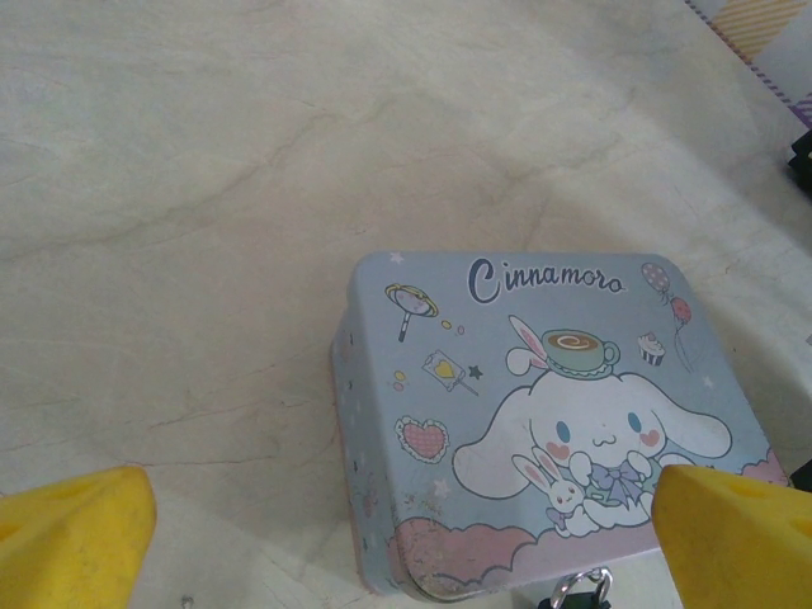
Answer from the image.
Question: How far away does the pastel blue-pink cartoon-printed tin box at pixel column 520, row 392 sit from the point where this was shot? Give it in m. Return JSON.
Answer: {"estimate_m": 0.19}

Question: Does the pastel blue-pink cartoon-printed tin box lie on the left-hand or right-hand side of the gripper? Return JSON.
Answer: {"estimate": "right"}

